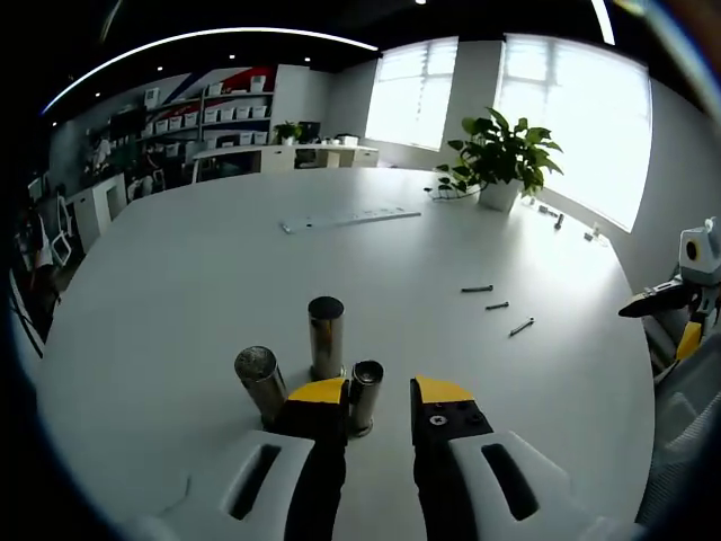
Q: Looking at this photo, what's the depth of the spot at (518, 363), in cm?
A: 18.0
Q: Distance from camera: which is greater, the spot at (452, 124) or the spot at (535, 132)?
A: spot at (452, 124)
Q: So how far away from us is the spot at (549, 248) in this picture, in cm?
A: 49.1
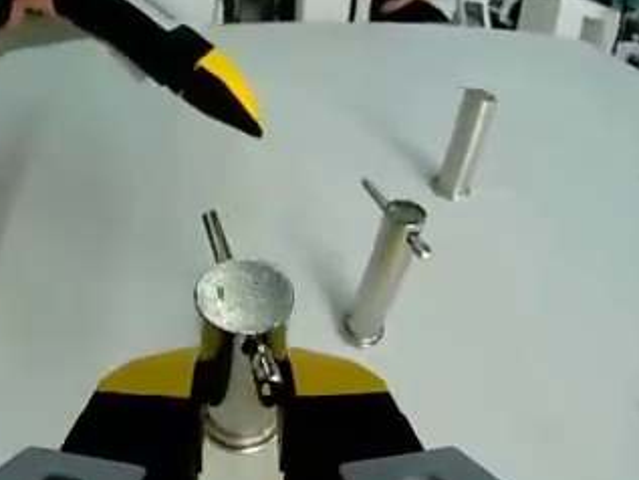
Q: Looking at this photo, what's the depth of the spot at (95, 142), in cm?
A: 24.6
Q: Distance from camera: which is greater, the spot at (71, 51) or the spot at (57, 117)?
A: spot at (71, 51)
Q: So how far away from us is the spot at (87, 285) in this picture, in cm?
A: 16.3
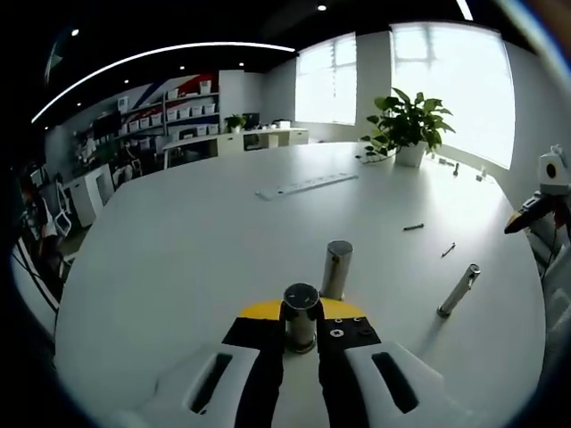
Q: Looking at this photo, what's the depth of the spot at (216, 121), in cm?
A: 432.5
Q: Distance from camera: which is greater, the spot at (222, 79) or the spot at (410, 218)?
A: spot at (222, 79)
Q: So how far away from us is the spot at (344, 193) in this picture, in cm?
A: 39.6
